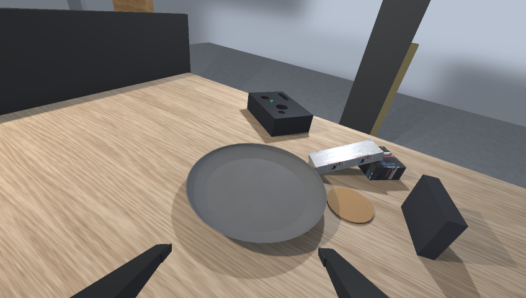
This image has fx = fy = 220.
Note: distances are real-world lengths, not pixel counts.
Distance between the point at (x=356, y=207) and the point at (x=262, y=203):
0.176 meters
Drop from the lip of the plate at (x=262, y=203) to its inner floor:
0.020 meters
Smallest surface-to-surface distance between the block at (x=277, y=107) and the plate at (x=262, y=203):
0.084 meters
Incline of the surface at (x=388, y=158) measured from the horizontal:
0 deg
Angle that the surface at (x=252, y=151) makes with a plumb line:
60 deg
